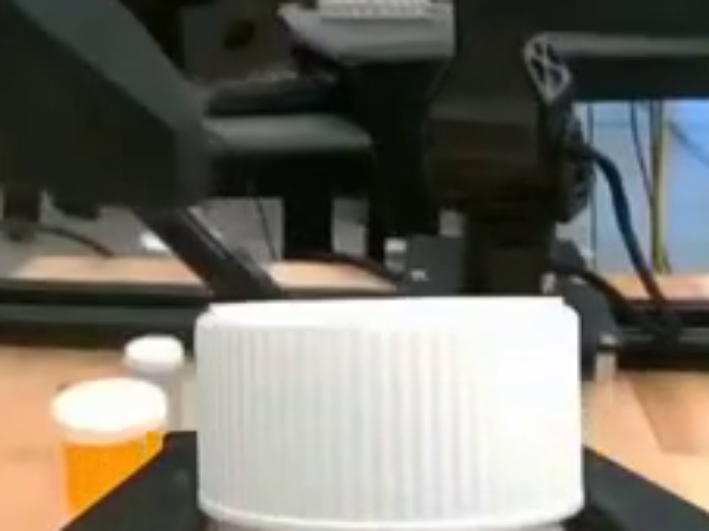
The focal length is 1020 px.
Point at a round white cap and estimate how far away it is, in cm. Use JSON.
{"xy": [104, 407], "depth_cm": 40.4}
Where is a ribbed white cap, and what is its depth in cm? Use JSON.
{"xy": [391, 404], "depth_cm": 7.7}
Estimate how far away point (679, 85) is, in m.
0.982
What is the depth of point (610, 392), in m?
0.566
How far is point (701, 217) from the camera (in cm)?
383.6
